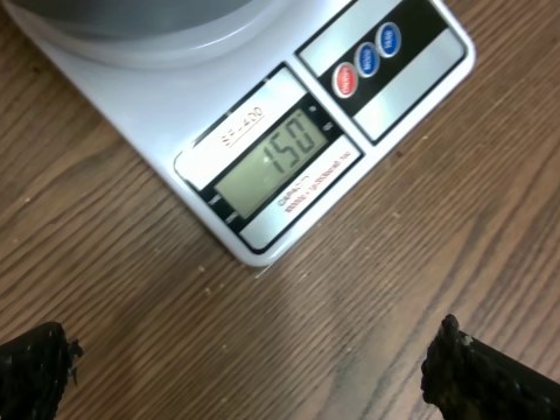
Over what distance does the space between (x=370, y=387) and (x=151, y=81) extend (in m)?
0.172

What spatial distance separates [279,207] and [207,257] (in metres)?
0.043

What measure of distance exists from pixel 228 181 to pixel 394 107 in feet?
0.276

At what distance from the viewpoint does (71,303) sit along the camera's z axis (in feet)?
0.548

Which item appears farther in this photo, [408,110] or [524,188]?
[524,188]

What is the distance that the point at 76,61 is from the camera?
155mm

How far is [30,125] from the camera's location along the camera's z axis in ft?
0.561

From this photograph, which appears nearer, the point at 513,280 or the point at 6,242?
the point at 6,242

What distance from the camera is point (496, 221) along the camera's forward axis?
197 mm

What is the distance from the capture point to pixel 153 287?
172mm

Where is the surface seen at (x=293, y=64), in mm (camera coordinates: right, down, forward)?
(6, -64, 167)

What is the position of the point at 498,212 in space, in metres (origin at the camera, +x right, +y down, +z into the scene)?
(0.110, 0.002, 0.198)

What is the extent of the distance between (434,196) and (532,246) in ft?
0.187

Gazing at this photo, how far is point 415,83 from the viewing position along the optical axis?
180 mm

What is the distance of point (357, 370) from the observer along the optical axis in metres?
0.182

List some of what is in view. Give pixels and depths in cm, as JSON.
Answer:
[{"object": "display", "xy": [278, 158], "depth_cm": 16.7}]

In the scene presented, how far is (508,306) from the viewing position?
0.194 m
